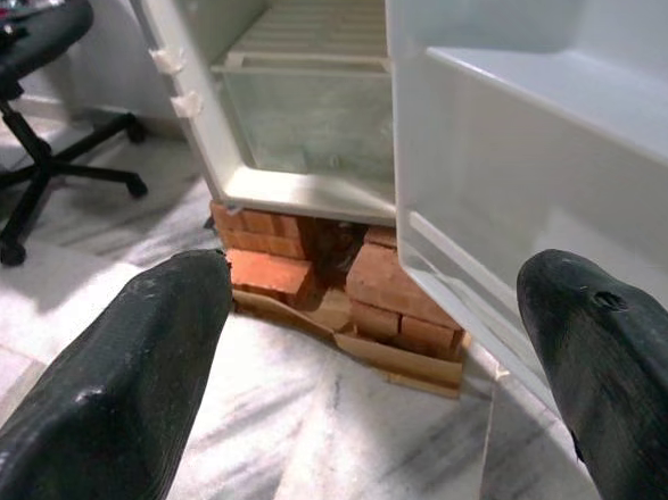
the camera and the point at (278,99) more than 100 cm apart?
no
Which is closer to the camera if you compare the point at (295,399) and the point at (186,200)?
the point at (295,399)
Where along the depth axis is the point at (173,215), counting from the camera?
123.2 cm
What's the range from the camera to the point at (471,17)?
38.2 cm
is the point at (334,281) further away than 200 cm from cam
no
Depth estimate for the point at (140,256), please.
114.8 cm
distance the point at (334,281) and the point at (140,256)
50.0 cm
